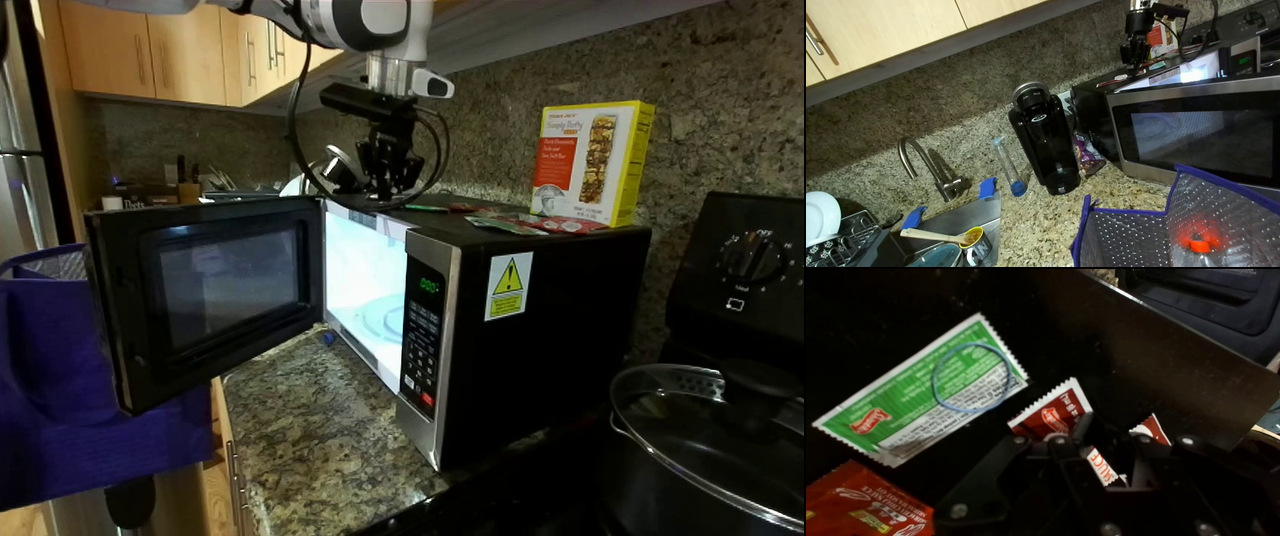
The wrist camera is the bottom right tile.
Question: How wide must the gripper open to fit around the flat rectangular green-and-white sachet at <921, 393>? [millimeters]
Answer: 44 mm

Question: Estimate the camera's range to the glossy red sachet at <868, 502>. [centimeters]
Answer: 15.6 cm

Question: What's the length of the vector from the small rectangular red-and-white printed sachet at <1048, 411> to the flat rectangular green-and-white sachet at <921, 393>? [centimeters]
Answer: 6.6 cm

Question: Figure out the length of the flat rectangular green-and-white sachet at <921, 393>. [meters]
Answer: 0.095 m

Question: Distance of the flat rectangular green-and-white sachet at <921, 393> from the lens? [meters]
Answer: 0.132 m

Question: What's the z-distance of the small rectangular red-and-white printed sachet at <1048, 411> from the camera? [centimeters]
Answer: 15.3 cm

